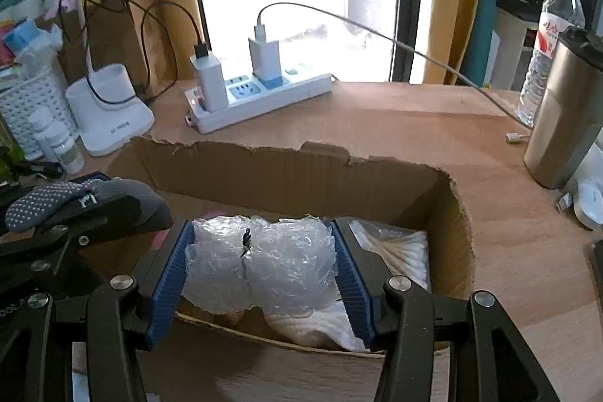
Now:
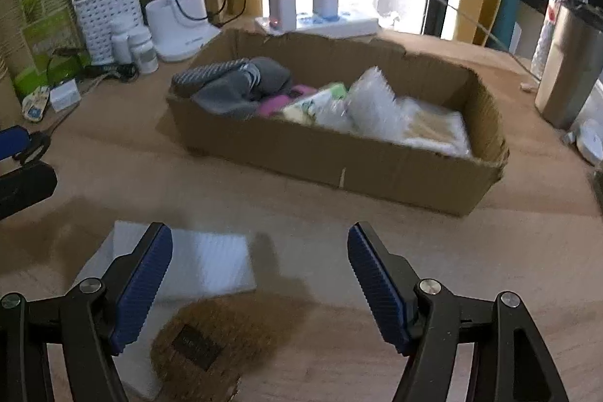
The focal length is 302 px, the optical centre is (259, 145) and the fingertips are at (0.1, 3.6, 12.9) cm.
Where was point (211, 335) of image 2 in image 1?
out of view
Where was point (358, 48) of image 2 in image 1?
[285, 156]
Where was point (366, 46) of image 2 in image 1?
[295, 153]
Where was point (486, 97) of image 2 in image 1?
[456, 210]
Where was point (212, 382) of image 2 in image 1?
out of view
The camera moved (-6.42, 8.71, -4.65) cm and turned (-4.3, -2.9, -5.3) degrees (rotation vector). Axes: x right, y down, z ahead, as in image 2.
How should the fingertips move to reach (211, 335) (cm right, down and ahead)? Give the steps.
Match in image 1: out of view, so can't triangulate
Depth ≈ 13.5 cm
Right of the camera ≈ -2.5 cm
Down from the camera ≈ 10.1 cm
From the fingertips = (right, down, depth) - fingertips = (-2.5, 10.1, 13.5) - (0.1, 3.6, 12.9) = (-2.6, 6.5, 0.6) cm
Would the fingertips close on that exact spot? no
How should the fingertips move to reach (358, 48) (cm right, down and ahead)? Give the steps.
Match in image 1: (285, 156)
Lens distortion: too large to triangulate
Depth ≈ 26.4 cm
Right of the camera ≈ 9.4 cm
Down from the camera ≈ -9.2 cm
From the fingertips = (right, down, depth) - fingertips = (9.4, -9.2, 26.4) - (0.1, 3.6, 12.9) = (9.3, -12.8, 13.5) cm
Would the fingertips close on that exact spot? no
